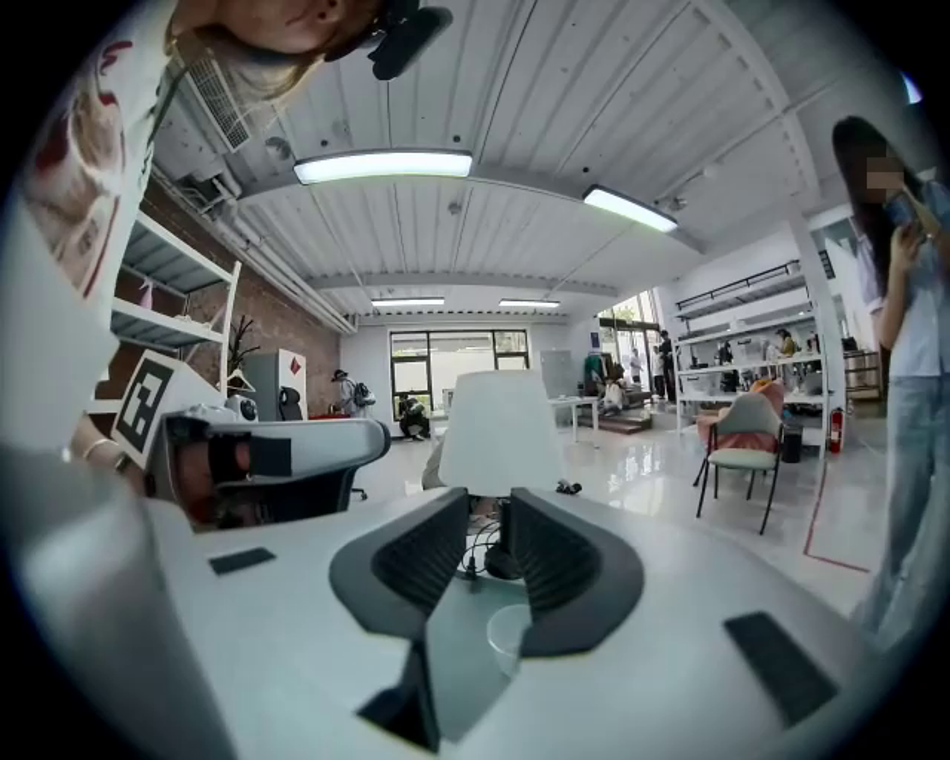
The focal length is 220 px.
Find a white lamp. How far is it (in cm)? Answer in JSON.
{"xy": [502, 447], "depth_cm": 29.3}
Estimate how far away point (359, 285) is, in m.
3.125
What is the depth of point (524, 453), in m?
0.290
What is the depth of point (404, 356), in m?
4.768
